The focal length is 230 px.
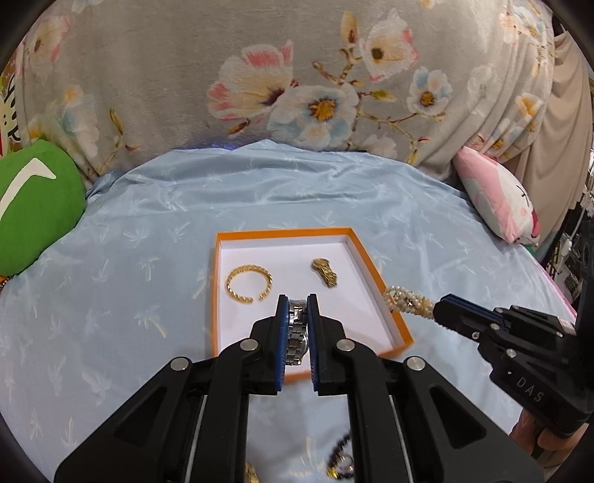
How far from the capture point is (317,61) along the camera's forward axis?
366mm

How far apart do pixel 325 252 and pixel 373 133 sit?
1.347 ft

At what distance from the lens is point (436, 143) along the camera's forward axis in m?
0.563

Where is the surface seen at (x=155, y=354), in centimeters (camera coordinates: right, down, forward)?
(-15.4, 12.3, 19.1)

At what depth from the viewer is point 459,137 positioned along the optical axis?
536 mm

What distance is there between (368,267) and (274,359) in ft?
0.838

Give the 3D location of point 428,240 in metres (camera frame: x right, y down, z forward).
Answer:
(0.273, -0.002, 0.420)

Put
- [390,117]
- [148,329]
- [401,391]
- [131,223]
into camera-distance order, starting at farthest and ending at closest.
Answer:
[390,117] > [131,223] > [148,329] > [401,391]

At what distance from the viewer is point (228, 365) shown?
6.7 centimetres

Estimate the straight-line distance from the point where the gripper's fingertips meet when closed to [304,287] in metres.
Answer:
0.166

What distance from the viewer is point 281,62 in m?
0.355

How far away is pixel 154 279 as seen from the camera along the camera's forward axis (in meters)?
0.268

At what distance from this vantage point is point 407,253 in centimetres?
36.0

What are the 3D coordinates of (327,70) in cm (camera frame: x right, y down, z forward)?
(6.5, -36.5, 38.6)

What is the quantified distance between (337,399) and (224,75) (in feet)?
1.778

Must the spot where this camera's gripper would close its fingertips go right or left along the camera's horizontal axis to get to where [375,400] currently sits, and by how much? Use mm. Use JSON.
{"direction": "right", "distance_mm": 23}

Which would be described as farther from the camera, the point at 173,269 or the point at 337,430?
the point at 173,269

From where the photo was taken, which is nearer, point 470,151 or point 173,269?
point 173,269

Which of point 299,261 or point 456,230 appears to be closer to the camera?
point 299,261

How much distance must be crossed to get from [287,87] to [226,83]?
0.129 m

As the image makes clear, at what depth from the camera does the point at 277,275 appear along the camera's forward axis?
0.997 feet

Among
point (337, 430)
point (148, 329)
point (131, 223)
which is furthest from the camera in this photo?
point (131, 223)

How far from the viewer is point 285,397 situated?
18.2cm

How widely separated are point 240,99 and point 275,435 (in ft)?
1.786

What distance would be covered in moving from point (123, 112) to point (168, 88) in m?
0.115

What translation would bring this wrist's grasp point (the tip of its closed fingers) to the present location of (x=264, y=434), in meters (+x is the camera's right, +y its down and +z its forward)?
(-0.029, 0.140, 0.019)

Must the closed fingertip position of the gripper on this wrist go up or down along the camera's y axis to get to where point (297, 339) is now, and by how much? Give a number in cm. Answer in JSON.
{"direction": "down", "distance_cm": 2.3}
